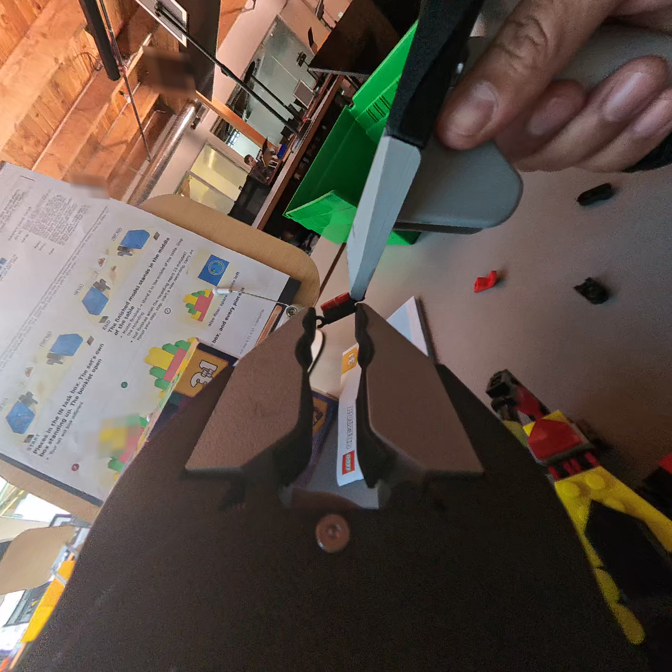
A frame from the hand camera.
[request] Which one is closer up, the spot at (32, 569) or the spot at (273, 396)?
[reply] the spot at (273, 396)
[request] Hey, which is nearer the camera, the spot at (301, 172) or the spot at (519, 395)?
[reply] the spot at (519, 395)
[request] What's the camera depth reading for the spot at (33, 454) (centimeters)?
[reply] 27.5 cm
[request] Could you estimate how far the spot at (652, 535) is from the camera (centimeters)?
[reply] 8.1 cm
